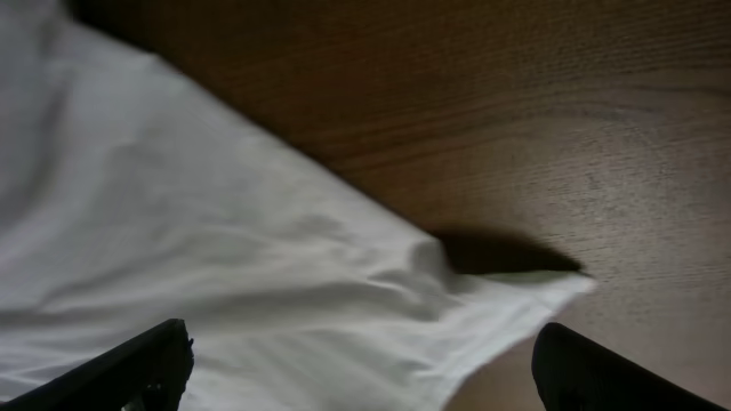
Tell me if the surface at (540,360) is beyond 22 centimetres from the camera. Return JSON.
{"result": false}
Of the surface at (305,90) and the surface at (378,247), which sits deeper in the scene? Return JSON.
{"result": "surface at (378,247)"}
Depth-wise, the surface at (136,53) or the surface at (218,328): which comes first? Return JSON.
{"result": "surface at (136,53)"}
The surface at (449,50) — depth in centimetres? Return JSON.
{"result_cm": 18.4}
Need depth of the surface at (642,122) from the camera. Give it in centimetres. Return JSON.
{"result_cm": 19.1}
